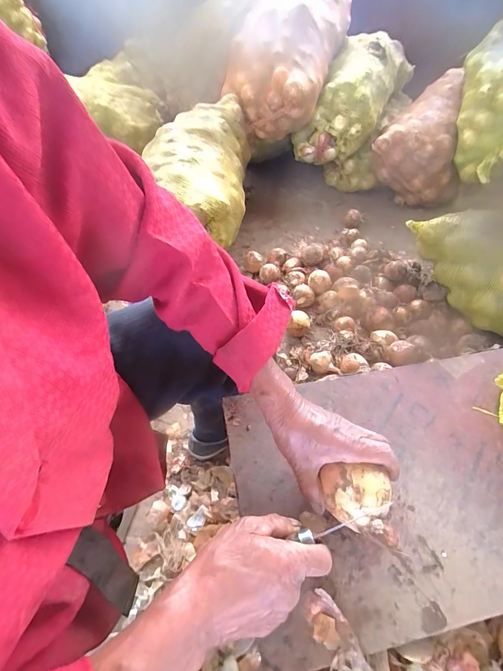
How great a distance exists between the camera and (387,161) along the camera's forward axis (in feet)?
3.692

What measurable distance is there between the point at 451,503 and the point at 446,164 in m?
1.139

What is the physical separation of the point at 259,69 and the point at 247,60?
0.052m

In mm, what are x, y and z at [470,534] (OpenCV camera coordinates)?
(222, 202, 326)

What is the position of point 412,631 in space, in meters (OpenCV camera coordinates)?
(0.141, 0.260, 0.281)

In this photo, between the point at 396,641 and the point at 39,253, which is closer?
the point at 39,253

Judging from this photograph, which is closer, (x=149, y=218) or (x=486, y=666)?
(x=149, y=218)

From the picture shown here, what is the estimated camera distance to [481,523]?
1.087 feet

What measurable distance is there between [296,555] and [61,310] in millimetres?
240

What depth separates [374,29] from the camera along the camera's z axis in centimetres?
115.5

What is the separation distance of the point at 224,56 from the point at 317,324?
3.118 feet

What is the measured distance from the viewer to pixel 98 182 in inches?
8.27

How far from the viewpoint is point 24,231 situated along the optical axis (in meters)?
0.160

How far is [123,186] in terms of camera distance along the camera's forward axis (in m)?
0.231

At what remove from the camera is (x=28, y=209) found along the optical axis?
0.155 metres

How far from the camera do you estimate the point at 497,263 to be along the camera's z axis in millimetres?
710

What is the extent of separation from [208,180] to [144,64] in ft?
2.878

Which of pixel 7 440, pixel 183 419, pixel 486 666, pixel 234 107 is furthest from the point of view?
pixel 234 107

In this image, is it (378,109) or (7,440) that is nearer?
(7,440)

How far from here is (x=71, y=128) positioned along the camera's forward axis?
18.3 cm

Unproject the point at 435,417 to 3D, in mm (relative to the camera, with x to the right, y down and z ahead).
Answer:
(232, 103, 405)

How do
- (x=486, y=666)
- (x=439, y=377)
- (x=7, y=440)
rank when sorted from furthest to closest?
1. (x=439, y=377)
2. (x=486, y=666)
3. (x=7, y=440)

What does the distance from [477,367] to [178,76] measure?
147.8cm
